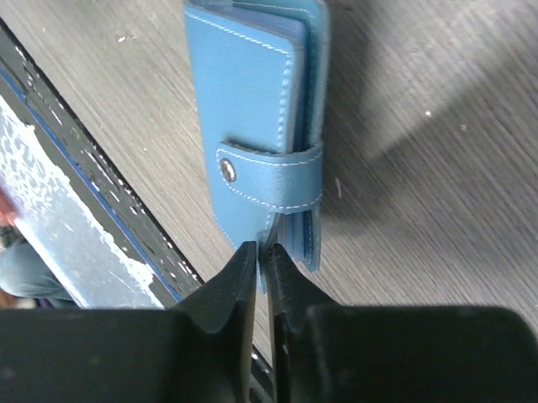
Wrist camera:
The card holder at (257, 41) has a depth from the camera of 109 mm.
